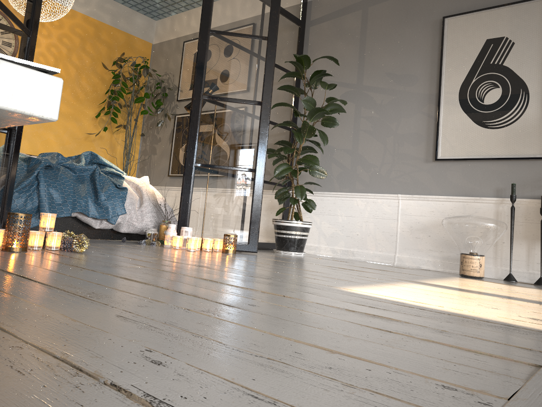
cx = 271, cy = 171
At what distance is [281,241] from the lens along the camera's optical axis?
13.2ft

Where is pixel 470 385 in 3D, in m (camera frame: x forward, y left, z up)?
(0.83, -0.35, -0.38)

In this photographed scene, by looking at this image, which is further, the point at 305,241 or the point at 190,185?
the point at 305,241

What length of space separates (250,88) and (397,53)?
142 centimetres

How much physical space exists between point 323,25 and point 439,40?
127 centimetres

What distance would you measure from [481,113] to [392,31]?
1172 millimetres

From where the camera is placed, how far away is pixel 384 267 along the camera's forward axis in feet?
11.4

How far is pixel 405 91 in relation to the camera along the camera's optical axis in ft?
13.6

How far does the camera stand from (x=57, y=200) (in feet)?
10.8

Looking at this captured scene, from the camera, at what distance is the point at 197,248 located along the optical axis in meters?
3.45

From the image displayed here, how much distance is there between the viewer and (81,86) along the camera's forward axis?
583 cm

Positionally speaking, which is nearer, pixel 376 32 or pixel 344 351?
pixel 344 351

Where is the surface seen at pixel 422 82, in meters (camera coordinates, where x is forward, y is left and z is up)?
(4.04, -1.31, 0.77)

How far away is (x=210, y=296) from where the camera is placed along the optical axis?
151 centimetres

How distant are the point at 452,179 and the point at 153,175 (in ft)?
12.8

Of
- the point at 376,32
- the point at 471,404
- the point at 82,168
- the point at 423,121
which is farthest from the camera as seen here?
the point at 376,32

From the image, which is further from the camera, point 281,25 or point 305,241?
point 281,25

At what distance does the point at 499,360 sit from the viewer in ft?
3.43

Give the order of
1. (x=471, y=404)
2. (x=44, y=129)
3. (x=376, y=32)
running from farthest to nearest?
(x=44, y=129) → (x=376, y=32) → (x=471, y=404)

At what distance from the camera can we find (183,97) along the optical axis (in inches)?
238

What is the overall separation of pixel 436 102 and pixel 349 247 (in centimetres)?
147

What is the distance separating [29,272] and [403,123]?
3.25 m

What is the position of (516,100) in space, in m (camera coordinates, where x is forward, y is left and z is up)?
(3.53, -1.85, 0.53)
